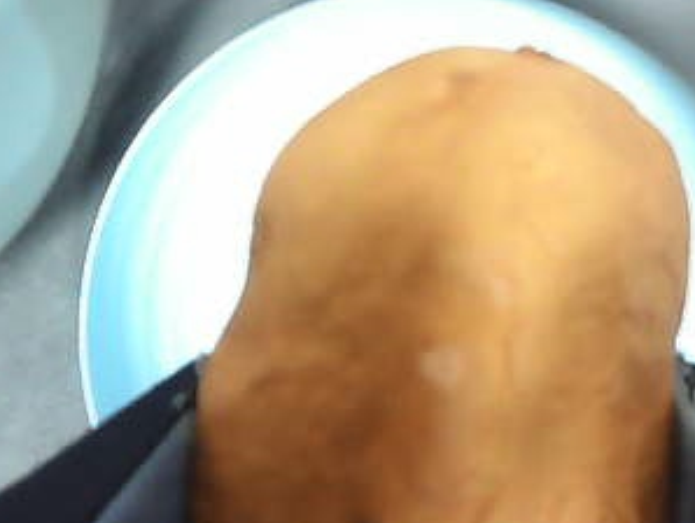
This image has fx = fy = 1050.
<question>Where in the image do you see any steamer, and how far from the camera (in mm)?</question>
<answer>not in the image</answer>
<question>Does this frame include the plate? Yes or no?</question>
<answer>yes</answer>
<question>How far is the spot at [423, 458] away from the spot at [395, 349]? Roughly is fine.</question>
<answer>10 mm</answer>
